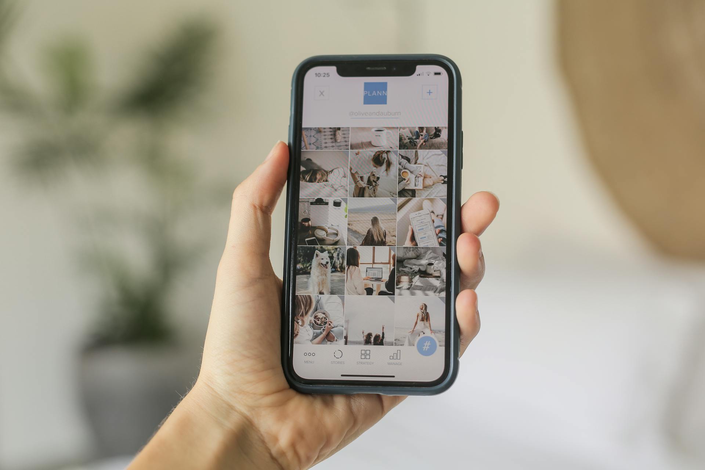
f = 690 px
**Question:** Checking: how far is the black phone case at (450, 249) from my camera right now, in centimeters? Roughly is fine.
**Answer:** 30 centimeters from the camera.

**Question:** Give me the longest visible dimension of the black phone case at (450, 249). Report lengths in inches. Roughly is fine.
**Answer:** It comes to about 6 inches.

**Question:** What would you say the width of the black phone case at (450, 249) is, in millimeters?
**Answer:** I'd put it at 73 millimeters.

